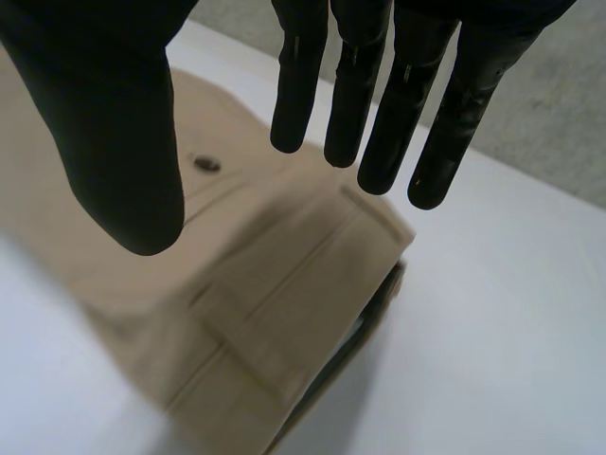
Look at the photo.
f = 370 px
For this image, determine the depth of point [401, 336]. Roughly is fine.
29 centimetres
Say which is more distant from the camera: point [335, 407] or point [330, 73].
point [330, 73]
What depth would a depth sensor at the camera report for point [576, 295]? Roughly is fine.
39 centimetres
